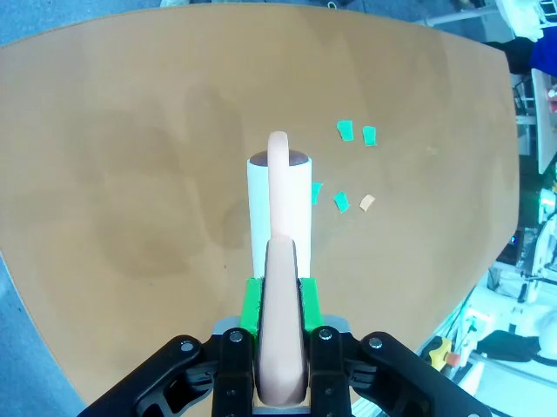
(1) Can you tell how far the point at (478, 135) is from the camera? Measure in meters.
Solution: 0.576 meters
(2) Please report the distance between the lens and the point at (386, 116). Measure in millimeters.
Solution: 398 millimeters
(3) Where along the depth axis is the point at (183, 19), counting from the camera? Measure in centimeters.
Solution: 24.0 centimeters
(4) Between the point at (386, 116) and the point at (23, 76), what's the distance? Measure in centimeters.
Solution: 41.7 centimeters
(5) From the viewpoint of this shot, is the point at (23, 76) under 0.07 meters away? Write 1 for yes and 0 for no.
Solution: 0
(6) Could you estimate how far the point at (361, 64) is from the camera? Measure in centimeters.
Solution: 36.2 centimeters
